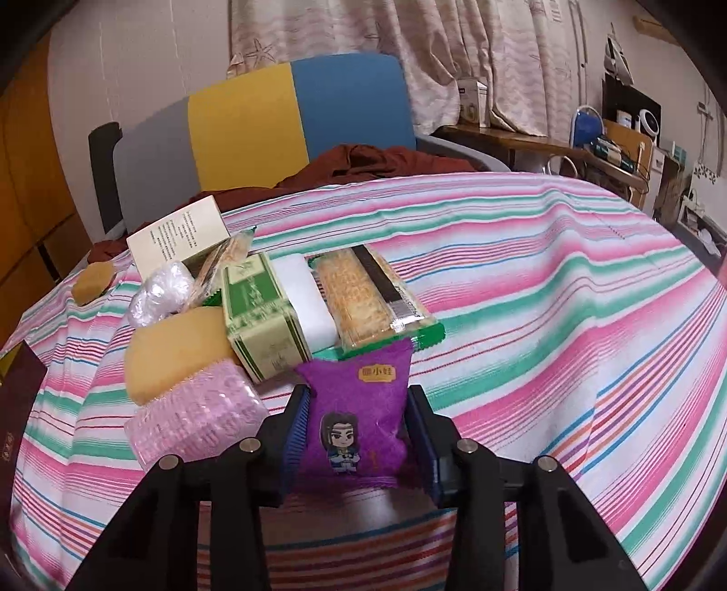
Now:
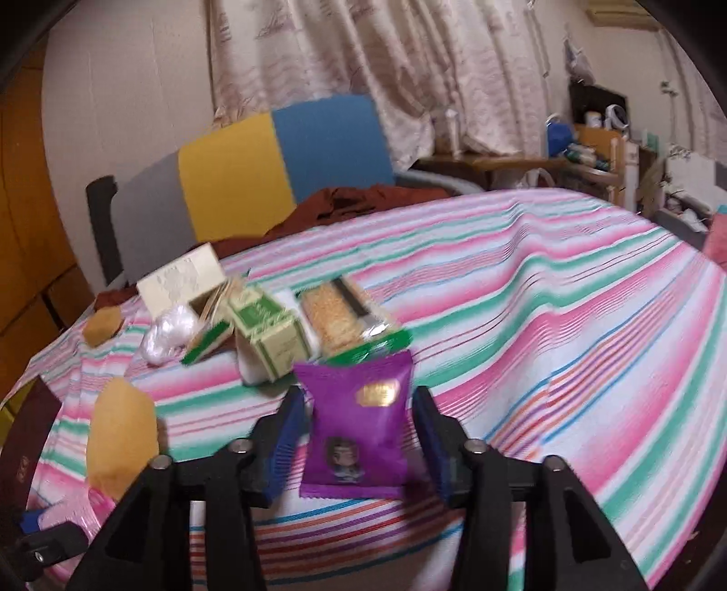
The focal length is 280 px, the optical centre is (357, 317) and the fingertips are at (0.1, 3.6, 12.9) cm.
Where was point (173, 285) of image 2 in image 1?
[167, 242]
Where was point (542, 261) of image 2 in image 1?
[583, 263]
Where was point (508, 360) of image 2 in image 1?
[549, 375]
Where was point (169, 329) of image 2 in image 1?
[159, 294]
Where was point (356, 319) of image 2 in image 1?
[383, 305]
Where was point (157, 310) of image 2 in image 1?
[148, 271]
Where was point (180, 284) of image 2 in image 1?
[175, 241]
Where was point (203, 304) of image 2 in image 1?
[200, 264]
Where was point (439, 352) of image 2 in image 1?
[474, 354]
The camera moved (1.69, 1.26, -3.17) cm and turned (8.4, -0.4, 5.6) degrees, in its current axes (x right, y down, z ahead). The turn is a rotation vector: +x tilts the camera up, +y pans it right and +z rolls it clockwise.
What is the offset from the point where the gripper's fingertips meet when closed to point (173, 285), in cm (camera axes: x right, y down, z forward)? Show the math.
Same point in image 1: (167, 242)
Lens distortion: too large to triangulate
Estimated depth ≈ 24.6 cm
Right of the camera ≈ -19.2 cm
Down from the camera ≈ -3.3 cm
From the fingertips = (right, down, depth) − fingertips = (-19.2, -3.3, 24.6) − (0.1, 3.6, 12.9) = (-19.3, -6.9, 11.7) cm
Between the fingers? no
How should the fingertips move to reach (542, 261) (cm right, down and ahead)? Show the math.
Same point in image 1: (583, 263)
Lens distortion: too large to triangulate
Estimated depth ≈ 20.5 cm
Right of the camera ≈ 16.4 cm
Down from the camera ≈ -4.9 cm
From the fingertips = (right, down, depth) − fingertips = (16.4, -4.9, 20.5) − (0.1, 3.6, 12.9) = (16.3, -8.5, 7.6) cm
Between the fingers? no
